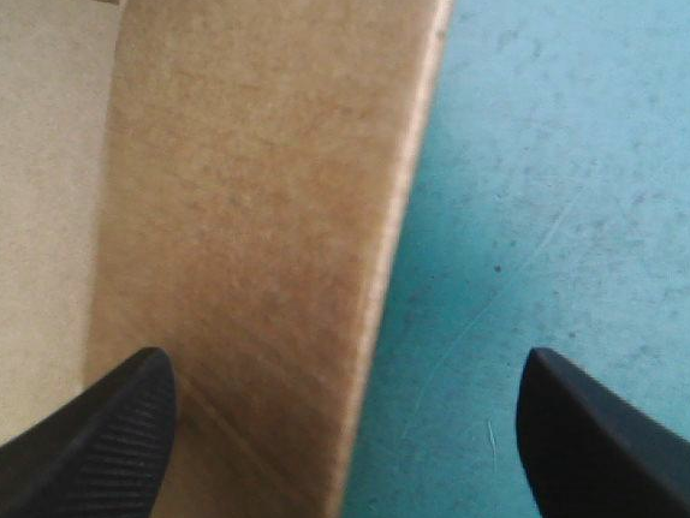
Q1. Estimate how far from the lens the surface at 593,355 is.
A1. 19.3 cm

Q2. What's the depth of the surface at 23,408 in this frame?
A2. 22.0 cm

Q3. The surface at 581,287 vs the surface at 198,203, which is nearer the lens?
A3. The surface at 198,203

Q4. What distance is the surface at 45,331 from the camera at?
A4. 21.5 cm

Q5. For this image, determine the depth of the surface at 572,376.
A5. 10.5 cm

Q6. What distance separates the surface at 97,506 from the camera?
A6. 9.0 cm

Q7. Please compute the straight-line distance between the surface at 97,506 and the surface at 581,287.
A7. 15.3 cm

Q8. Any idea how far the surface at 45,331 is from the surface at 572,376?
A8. 18.4 cm

